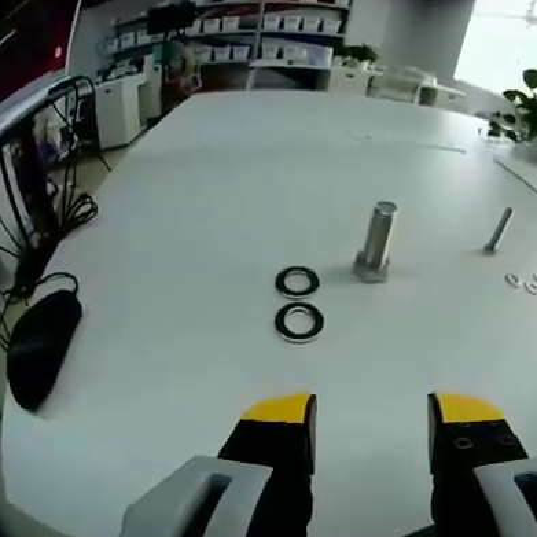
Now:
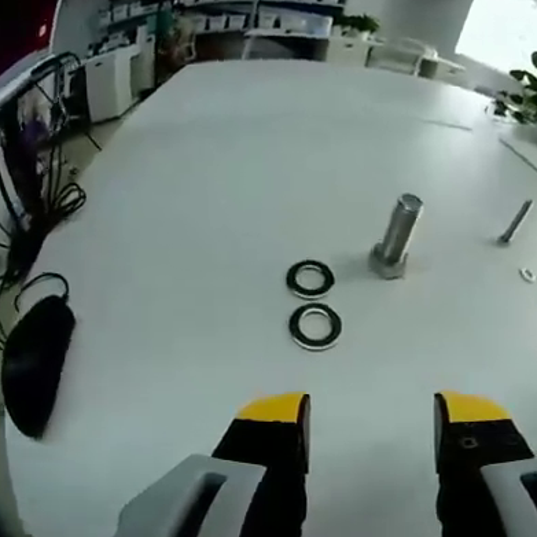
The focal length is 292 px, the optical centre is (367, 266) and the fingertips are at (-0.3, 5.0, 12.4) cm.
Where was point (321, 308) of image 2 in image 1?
[305, 306]
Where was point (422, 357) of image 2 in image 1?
[404, 354]
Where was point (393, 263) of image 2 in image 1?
[375, 267]
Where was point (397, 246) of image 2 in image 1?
[378, 251]
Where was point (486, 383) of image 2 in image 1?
[472, 382]
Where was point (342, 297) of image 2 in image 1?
[326, 297]
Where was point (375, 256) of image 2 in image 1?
[358, 262]
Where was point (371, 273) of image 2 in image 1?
[353, 277]
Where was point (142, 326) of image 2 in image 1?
[142, 322]
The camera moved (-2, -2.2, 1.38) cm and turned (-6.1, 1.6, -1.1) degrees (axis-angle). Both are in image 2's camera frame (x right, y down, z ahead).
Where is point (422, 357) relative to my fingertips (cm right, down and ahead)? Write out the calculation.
Match in image 1: (404, 354)
Lens distortion: small
With the camera's turn undone = (404, 354) rotated by (6.1, -1.6, 1.1) degrees = (394, 321)
Disparity in y = 321 - 357 = -36 px
Pixels from centre = 321 - 266 = 55 px
Depth = (focal length * move down - pixels from centre * move ahead) / disparity = (292 * (-2.2) - 55 * 1.38) / (-36) = (-642.4 - 75.9) / (-36) = -718.3 / (-36) = 20.0 cm
Right of the camera: about 3.9 cm
Down from the camera: about 6.5 cm
From the fingertips = (right, down, depth) - fingertips = (3.9, 6.5, 20.0) - (-0.3, 5.0, 12.4) = (4.2, 1.5, 7.6) cm
If I closed now, would that point be between the fingertips? no
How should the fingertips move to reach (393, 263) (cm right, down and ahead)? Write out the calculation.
Match in image 1: (375, 267)
Lens distortion: small
With the camera's turn undone = (375, 267) rotated by (6.1, -1.6, 1.1) degrees = (367, 236)
Disparity in y = 236 - 263 = -27 px
Pixels from centre = 236 - 266 = -30 px
Depth = (focal length * move down - pixels from centre * move ahead) / disparity = (292 * (-2.2) - (-30) * 1.38) / (-27) = (-642.4 - (-41.4)) / (-27) = -601 / (-27) = 22.3 cm
Right of the camera = (x - centre x) * depth / focal length = (393 - 367) * 22.3 / 292 = 2.0 cm
Down from the camera = (y - centre y) * depth / focal length = (263 - 266) * 22.3 / 292 = -0.2 cm
From the fingertips = (right, down, depth) - fingertips = (2.0, -0.2, 22.3) - (-0.3, 5.0, 12.4) = (2.3, -5.2, 9.9) cm
If I closed now, would that point be between the fingertips? no
